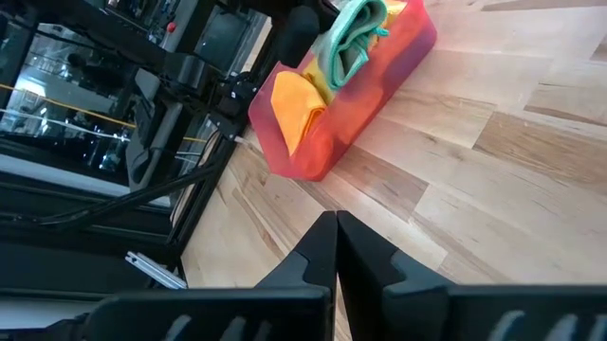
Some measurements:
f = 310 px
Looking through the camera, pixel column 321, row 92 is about 41.4cm away.
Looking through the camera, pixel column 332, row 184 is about 39.4cm away.
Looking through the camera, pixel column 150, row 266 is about 63.2cm away.
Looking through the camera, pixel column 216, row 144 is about 69.0cm away.
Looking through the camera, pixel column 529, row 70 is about 25.6cm away.
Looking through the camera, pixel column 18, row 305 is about 231.0cm away.
